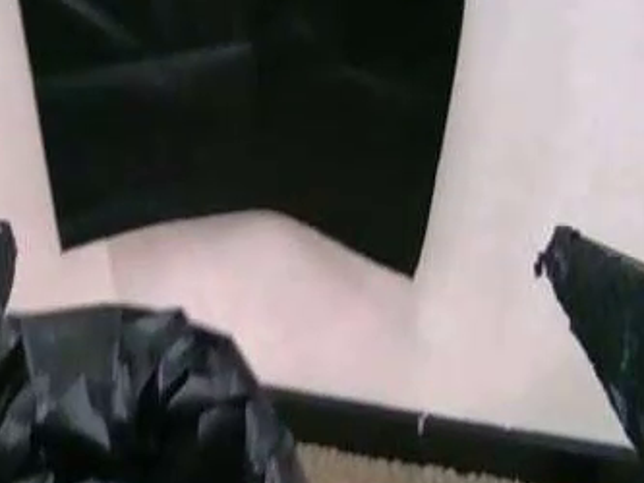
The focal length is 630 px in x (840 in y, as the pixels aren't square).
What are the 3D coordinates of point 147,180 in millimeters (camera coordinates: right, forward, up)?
(-137, 477, 36)

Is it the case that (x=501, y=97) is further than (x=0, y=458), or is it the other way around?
(x=501, y=97)

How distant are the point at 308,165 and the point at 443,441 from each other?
10.23 inches

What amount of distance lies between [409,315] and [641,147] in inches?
7.58

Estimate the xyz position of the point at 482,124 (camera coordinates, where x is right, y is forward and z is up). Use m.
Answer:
(0.111, 0.473, 0.063)

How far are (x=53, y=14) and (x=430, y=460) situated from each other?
452mm

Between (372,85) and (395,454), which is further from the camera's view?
(395,454)

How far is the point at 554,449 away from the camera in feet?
1.987

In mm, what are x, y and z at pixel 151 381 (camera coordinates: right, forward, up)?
(-97, 349, -60)

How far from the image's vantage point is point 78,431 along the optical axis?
13.40 inches

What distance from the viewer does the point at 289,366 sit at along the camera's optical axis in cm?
59.8

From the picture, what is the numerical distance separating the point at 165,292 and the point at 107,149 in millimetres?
149

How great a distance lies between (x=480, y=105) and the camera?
0.467 m

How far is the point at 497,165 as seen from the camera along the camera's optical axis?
486mm

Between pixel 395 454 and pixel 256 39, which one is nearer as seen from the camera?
pixel 256 39

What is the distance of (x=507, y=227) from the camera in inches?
20.00

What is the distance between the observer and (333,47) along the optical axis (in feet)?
1.416

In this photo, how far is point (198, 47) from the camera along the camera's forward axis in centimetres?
44.1

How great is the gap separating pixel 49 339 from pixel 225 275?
224 mm

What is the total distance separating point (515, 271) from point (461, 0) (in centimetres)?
19.3

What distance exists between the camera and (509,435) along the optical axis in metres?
0.607
